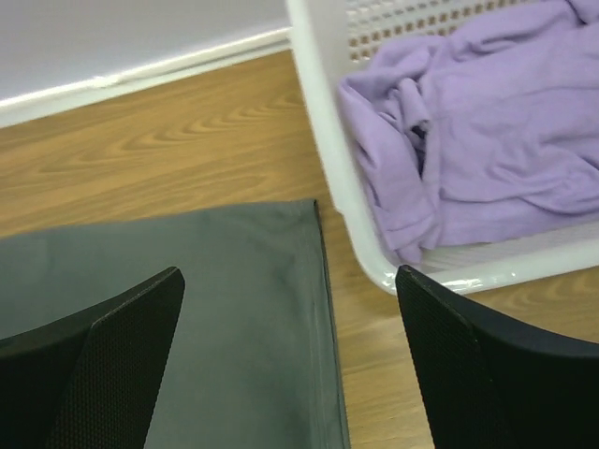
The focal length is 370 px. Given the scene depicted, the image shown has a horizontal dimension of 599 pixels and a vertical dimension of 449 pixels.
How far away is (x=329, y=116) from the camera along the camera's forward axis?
0.234 meters

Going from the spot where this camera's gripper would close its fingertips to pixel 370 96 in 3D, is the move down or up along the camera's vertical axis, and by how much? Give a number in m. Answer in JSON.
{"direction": "up", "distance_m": 0.123}

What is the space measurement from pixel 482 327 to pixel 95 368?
0.299 ft

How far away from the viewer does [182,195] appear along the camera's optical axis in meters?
0.348

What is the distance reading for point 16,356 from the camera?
2.53 inches

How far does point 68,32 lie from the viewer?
348 millimetres

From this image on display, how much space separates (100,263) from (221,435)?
0.187 meters

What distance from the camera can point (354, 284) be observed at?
0.306 metres

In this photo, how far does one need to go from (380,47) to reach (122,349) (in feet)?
1.048

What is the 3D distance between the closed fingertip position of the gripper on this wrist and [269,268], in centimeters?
17.2

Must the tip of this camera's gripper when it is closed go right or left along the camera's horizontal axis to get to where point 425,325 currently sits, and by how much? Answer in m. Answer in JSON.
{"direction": "right", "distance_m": 0.045}

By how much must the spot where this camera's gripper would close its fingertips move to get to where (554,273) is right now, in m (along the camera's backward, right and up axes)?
(-0.046, 0.142, -0.006)

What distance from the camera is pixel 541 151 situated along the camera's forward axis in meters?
0.287

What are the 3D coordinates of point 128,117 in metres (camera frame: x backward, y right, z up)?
(-0.380, -0.181, 0.114)

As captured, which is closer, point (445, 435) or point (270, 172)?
point (445, 435)

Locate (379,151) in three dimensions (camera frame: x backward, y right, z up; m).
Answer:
(-0.248, 0.052, 0.051)

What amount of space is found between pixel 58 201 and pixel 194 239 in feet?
0.498

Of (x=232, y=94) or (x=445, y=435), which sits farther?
(x=232, y=94)

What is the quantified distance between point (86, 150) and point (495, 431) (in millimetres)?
416

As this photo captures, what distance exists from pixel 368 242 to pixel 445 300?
0.348ft

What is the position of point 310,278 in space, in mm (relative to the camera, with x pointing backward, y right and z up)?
(-312, 7, -44)

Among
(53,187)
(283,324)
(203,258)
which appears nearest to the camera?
(283,324)

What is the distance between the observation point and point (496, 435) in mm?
74

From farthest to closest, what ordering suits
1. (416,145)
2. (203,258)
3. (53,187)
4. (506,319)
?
(53,187) > (203,258) > (416,145) > (506,319)

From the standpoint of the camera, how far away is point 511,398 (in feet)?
0.221

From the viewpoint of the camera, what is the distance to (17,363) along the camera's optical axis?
64mm

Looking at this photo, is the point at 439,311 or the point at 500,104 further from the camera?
the point at 500,104
